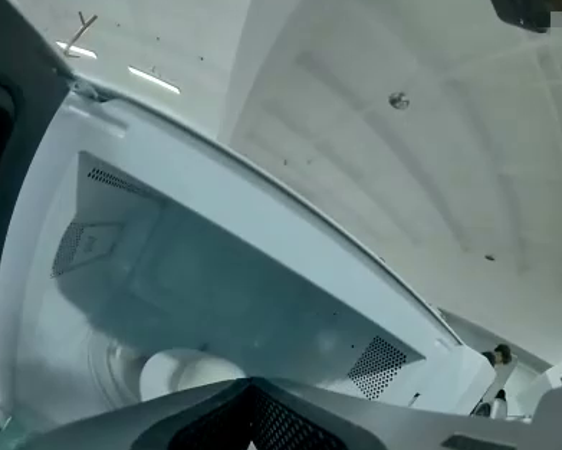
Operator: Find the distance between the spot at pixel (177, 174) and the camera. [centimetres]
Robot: 9.0 centimetres
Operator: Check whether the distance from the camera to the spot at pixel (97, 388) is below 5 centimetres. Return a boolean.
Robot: false
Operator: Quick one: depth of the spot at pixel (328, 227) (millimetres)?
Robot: 112 millimetres
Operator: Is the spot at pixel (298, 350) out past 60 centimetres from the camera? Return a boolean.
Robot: false
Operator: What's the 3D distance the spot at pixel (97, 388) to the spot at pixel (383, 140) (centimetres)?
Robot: 406.6 centimetres
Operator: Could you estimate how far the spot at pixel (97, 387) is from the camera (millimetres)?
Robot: 105 millimetres
